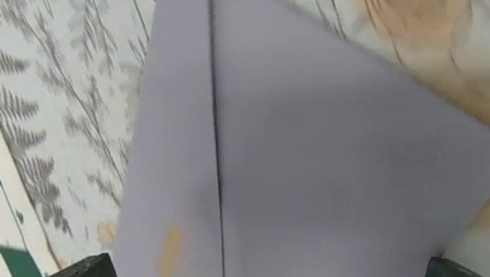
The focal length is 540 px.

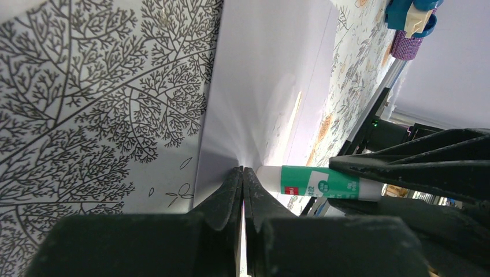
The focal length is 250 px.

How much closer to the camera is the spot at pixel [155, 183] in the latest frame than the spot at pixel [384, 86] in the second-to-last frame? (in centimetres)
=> 3.3 cm
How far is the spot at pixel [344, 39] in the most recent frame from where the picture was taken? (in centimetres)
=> 21.7 cm
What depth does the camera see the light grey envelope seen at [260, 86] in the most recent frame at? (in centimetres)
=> 13.8 cm
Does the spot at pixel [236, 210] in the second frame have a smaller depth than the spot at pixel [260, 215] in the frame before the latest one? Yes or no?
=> yes
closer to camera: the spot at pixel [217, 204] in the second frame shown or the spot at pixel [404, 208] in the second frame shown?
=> the spot at pixel [217, 204] in the second frame shown
